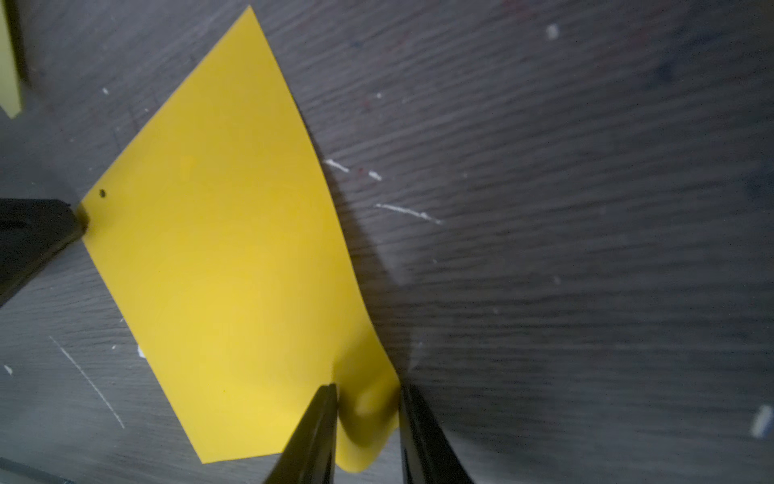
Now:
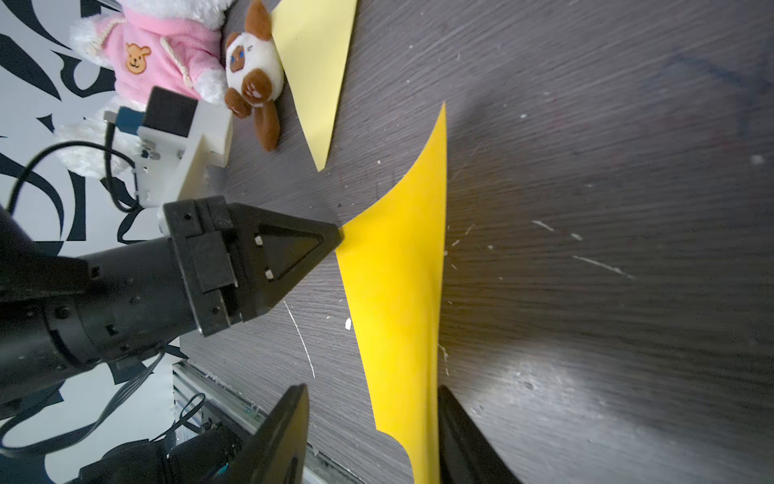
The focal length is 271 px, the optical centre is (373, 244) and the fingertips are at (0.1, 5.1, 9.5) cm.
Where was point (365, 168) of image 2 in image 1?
[88, 105]
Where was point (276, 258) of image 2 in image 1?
out of view
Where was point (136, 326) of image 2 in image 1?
out of view
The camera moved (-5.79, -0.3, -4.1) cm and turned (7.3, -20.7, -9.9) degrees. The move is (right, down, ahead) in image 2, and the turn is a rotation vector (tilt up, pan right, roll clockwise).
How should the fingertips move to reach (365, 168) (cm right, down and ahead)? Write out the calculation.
In image 1: (88, 105)
Lens distortion: small
With the camera's turn undone = (88, 105) rotated by (-7.3, 20.7, 9.9) degrees = (267, 144)
Shift in x = 267 - 365 = -98 px
Pixels from centre = 267 - 373 = -106 px
Depth = (focal length · move right - pixels from centre · move ahead) / shift = (271 · (-5.79) - (-106) · (-4.1)) / (-98) = (-1569.09 - 434.6) / (-98) = -2003.69 / (-98) = 20.4 cm
Right of the camera ≈ -0.6 cm
Down from the camera ≈ -5.3 cm
From the fingertips = (right, down, depth) - fingertips = (-0.6, -5.3, 20.4) - (0.1, 5.1, 9.5) = (-0.7, -10.4, 10.9) cm
Would the fingertips close on that exact spot? no
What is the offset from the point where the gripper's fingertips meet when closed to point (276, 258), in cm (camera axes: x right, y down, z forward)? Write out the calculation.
In image 1: out of view, so can't triangulate
Depth by eye ≈ 17.8 cm
Right of the camera = (x - centre x) · depth / focal length = (276 - 373) · 17.8 / 271 = -6.4 cm
Down from the camera = (y - centre y) · depth / focal length = (258 - 244) · 17.8 / 271 = 0.9 cm
From the fingertips = (right, down, depth) - fingertips = (-6.4, 0.9, 17.8) - (0.1, 5.1, 9.5) = (-6.5, -4.2, 8.3) cm
Would the fingertips close on that exact spot? no
